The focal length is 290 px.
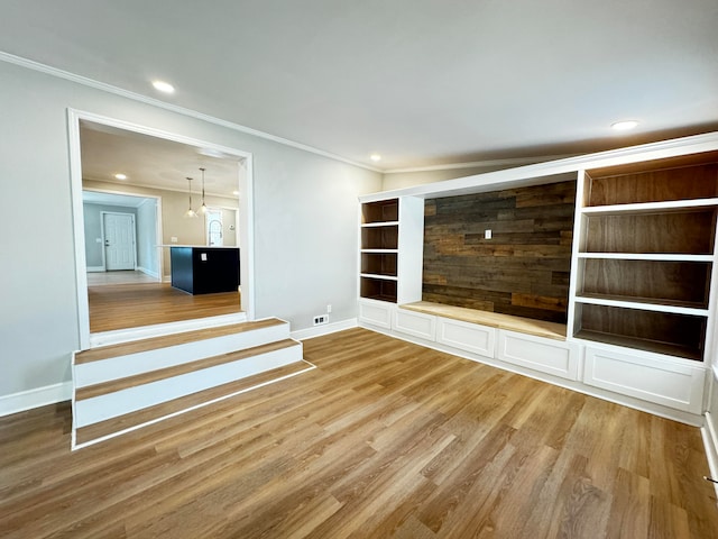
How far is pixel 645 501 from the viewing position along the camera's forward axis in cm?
159

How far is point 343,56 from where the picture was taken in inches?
77.1

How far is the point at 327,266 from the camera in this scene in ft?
14.4

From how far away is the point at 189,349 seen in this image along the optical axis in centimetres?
285

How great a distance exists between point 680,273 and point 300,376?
12.1 ft

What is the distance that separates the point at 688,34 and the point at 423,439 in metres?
2.84

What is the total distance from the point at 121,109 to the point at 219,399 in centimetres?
271

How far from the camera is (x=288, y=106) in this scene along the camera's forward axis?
273 cm

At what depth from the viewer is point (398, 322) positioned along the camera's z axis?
4.31 metres

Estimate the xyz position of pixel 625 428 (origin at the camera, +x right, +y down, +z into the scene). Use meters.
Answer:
(2.03, 1.21, 2.24)

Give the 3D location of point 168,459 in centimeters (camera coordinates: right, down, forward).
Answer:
(-120, 120, 185)

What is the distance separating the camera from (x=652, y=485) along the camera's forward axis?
1697mm

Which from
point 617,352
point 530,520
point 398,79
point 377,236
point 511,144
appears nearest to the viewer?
point 530,520

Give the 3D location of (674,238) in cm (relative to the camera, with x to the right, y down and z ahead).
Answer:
(287, -28, 267)

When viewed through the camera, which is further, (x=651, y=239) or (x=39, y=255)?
(x=651, y=239)

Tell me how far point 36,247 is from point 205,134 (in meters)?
1.75

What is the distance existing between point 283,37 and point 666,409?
13.0 ft

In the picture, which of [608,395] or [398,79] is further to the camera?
[608,395]

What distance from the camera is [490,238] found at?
386cm

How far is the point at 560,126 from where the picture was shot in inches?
111

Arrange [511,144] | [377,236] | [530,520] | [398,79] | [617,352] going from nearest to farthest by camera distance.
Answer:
[530,520]
[398,79]
[617,352]
[511,144]
[377,236]

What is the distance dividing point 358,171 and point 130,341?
12.0 ft

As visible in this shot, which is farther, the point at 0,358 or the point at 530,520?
the point at 0,358
